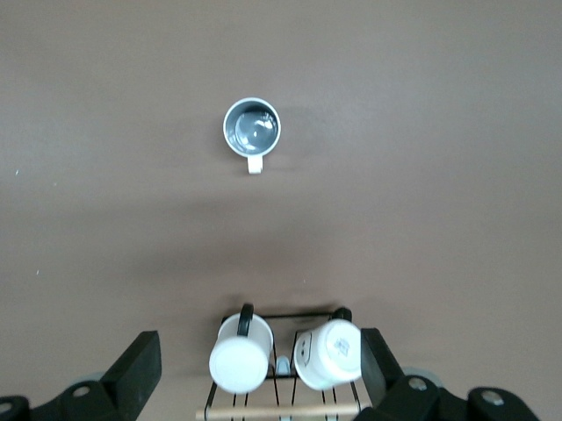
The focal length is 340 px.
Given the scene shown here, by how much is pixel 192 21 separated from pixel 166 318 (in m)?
0.533

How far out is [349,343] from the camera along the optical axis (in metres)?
0.513

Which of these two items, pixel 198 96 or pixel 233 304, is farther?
pixel 233 304

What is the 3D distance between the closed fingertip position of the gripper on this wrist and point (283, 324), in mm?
514

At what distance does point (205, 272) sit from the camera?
633 mm

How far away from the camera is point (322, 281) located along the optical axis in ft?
2.082

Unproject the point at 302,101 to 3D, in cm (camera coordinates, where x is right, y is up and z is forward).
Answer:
(3.3, 18.7, 57.4)

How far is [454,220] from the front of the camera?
611 mm

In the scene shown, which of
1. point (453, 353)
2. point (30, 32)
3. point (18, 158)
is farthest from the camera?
point (453, 353)

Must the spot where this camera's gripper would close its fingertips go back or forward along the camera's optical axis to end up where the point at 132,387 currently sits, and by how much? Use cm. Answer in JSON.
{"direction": "back", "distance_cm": 4.2}

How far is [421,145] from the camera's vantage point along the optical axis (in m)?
0.586

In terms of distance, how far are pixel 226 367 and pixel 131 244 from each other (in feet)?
0.941

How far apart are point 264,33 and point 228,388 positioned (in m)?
0.563

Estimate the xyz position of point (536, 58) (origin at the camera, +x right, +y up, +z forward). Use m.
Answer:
(0.419, 0.255, 0.558)

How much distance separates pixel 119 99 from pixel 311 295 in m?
0.485

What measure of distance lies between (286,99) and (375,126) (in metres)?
0.158

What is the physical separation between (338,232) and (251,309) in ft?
0.667

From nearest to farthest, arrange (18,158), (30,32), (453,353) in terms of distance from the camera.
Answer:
(30,32), (18,158), (453,353)

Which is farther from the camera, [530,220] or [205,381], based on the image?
[205,381]

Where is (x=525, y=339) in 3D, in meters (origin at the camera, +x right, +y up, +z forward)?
(0.471, -0.249, 0.653)

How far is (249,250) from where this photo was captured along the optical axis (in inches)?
24.57

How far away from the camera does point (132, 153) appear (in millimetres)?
592

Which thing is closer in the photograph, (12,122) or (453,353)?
(12,122)

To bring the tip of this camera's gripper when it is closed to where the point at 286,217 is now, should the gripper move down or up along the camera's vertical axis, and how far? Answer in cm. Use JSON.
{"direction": "up", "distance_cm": 4.9}

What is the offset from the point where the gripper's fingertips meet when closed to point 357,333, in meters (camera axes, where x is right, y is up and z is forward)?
(0.126, -0.128, 0.358)

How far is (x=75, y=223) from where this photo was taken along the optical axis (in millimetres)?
617

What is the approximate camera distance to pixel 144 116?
1.903 feet
